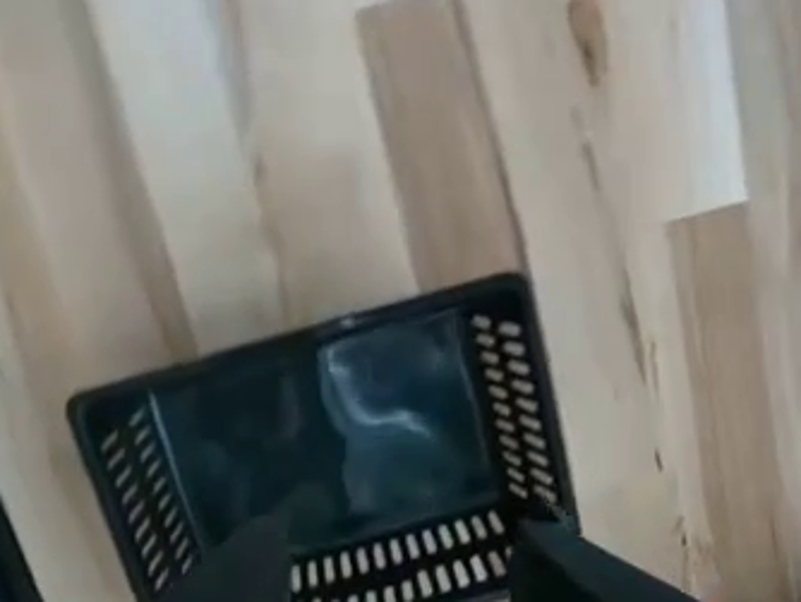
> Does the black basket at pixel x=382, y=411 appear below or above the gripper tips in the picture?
above
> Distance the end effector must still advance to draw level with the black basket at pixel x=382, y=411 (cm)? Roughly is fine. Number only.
20
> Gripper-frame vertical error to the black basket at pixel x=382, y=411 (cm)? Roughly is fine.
down: 6
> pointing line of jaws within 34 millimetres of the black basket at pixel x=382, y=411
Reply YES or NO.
NO
